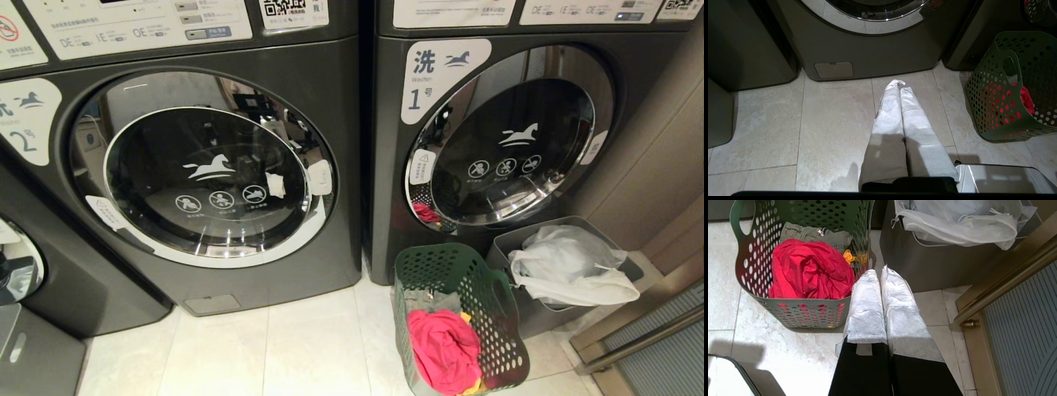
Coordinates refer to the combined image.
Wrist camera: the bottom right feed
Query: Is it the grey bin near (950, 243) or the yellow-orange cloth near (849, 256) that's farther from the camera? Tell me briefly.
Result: The yellow-orange cloth sits farther back.
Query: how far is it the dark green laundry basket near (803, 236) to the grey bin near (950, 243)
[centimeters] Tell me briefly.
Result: About 42.6 centimeters.
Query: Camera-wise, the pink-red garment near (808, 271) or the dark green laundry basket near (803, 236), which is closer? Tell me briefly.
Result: The pink-red garment, it seems.
